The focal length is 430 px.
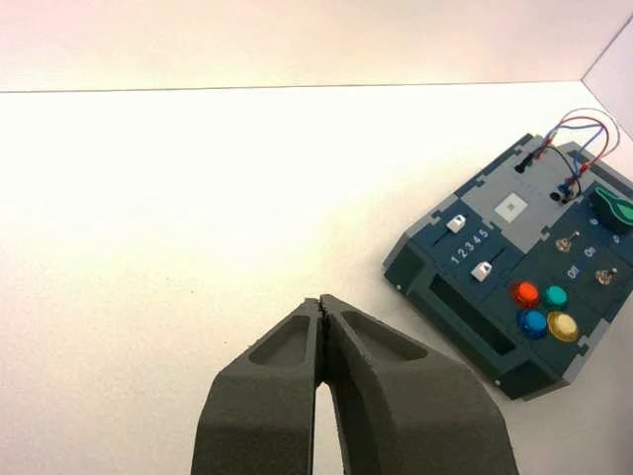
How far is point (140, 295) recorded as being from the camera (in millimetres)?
473

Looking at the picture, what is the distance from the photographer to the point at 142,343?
444 mm

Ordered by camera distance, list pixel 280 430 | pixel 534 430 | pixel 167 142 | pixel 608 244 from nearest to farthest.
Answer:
pixel 280 430, pixel 534 430, pixel 608 244, pixel 167 142

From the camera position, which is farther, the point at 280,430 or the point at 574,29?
the point at 574,29

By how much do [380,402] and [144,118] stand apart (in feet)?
2.098

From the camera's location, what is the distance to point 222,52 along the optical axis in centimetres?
64.5

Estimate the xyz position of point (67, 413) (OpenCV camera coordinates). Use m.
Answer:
(-0.239, 0.169, 0.393)

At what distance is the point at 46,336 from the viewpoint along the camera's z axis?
0.427m

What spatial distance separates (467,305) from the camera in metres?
0.457

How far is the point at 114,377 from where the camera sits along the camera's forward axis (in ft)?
1.378

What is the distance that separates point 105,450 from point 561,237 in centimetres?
55.3

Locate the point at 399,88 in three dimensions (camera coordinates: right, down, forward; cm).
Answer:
(14.8, -26.9, 78.4)

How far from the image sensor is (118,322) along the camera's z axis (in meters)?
0.451

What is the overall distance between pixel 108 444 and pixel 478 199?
48.8 cm

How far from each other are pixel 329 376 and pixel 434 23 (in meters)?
0.724

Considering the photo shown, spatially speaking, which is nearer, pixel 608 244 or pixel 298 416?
pixel 298 416

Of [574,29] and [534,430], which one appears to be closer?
[534,430]

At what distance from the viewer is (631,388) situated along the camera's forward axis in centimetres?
53.7

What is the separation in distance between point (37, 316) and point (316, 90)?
53.7 centimetres

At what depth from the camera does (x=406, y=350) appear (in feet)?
0.308

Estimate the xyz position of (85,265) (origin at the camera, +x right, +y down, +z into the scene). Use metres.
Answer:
(-0.266, 0.033, 0.477)

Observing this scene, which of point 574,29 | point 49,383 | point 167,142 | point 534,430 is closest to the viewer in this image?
point 49,383

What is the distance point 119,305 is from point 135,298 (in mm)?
19
